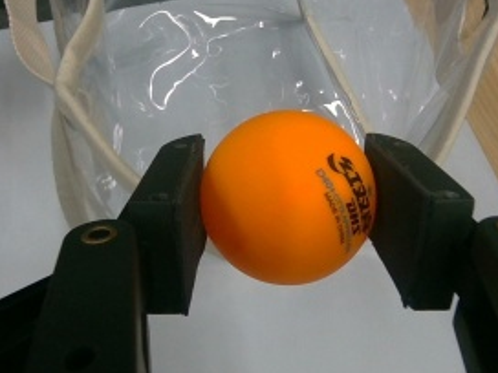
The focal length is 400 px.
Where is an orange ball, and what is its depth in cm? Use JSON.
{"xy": [286, 189], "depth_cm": 8.6}
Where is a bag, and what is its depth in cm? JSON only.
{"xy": [205, 41], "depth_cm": 39.2}
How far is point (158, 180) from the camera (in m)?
0.085
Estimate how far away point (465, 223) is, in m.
0.076
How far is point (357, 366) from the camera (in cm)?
28.6
